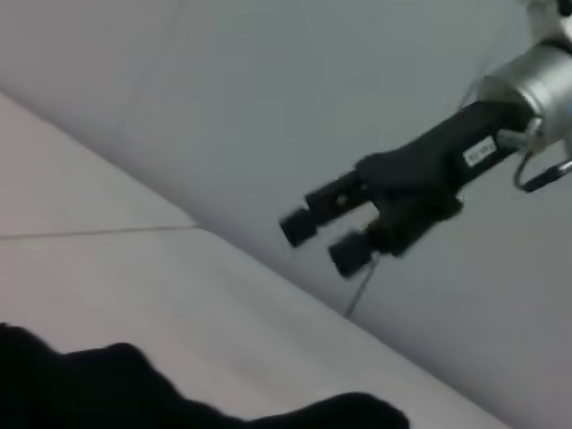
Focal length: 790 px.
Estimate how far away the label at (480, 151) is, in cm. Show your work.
Physical span ≈ 2.4 cm
Edge pixels: (465, 161), (494, 143)
Span in the image = √((494 − 465)² + (161 − 143)²) = 34 px
Depth = focal length × physical span / span in the image = 790 × 2.4 / 34 = 55.8 cm
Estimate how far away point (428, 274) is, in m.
0.893
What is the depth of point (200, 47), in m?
1.004
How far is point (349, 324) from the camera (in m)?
0.883
